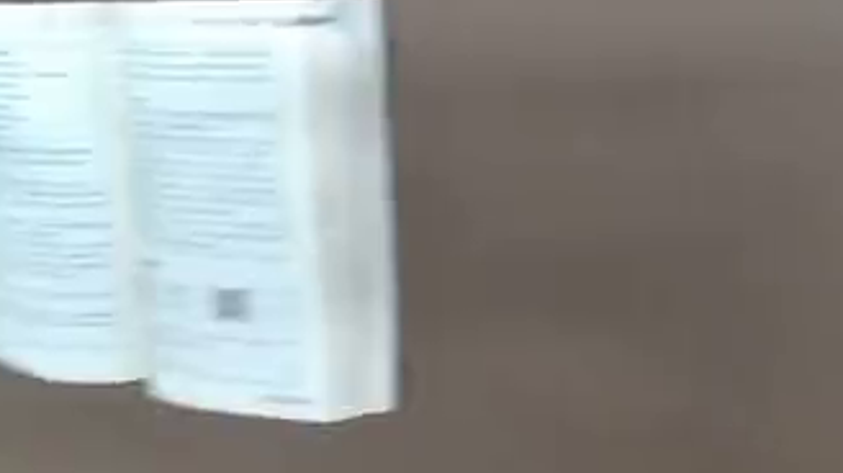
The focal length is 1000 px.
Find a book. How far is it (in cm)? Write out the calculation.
Position in the image: (163, 170)
Edge pixels: (155, 2), (158, 398)
Size in the image = sqrt((158 - 155)^2 + (398 - 2)^2) = 396 px
Real size: about 23.8 cm
Distance from the camera = focal length * real size / size in the image = 1000 * 23.8 / 396 = 60.1 cm
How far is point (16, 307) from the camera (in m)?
0.649
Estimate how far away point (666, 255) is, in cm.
50.2
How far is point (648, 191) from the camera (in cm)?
49.7
